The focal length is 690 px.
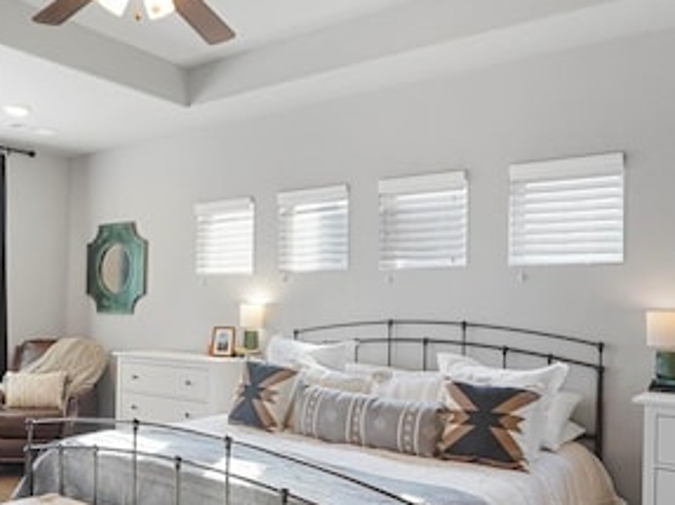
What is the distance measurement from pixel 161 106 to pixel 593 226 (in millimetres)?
2783

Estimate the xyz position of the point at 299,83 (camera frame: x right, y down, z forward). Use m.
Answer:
(-0.25, -1.01, 4.26)

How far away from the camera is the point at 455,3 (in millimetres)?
3671

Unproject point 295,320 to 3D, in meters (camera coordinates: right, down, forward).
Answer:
(-0.31, 0.47, 4.63)

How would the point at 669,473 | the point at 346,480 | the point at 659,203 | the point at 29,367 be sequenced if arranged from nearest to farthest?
the point at 346,480 < the point at 669,473 < the point at 659,203 < the point at 29,367

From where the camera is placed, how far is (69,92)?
428cm

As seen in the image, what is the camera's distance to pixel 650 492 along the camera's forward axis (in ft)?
10.1

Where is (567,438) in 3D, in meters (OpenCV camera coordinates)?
(1.07, 0.89, 3.39)

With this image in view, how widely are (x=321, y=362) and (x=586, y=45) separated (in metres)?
2.19

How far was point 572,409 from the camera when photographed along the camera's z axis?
11.4 ft

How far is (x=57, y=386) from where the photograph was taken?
197 inches

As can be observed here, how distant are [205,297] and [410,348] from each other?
175 centimetres

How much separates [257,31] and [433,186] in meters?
1.37

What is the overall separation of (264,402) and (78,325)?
10.6ft

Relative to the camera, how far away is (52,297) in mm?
6030

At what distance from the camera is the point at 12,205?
573 cm

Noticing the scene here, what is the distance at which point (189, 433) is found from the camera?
311cm

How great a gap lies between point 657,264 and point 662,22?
3.73 feet

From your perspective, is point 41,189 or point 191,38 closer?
point 191,38

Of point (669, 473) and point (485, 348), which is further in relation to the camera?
point (485, 348)

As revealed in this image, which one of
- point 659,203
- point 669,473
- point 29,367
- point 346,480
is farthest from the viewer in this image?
point 29,367

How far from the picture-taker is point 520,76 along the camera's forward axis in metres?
4.00

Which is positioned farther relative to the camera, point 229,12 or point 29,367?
point 29,367
